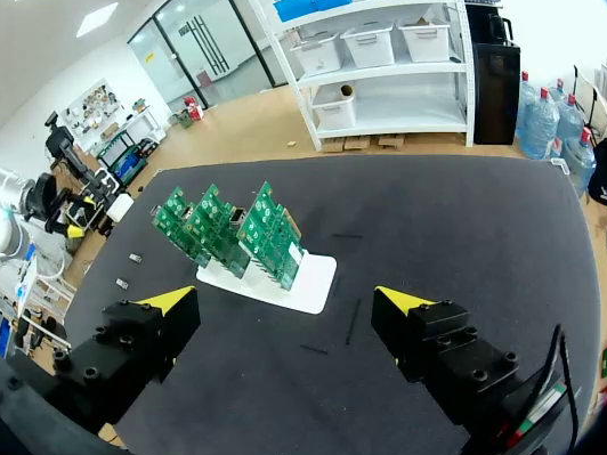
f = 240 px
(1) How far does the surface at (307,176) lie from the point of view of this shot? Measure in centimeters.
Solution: approximately 44.8 cm
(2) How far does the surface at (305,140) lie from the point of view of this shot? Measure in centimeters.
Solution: approximately 199.2 cm
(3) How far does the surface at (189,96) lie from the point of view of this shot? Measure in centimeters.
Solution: approximately 357.6 cm
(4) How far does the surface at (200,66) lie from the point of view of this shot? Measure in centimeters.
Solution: approximately 308.7 cm
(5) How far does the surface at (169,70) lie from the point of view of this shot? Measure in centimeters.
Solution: approximately 322.0 cm
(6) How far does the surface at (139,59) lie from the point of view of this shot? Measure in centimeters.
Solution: approximately 301.7 cm
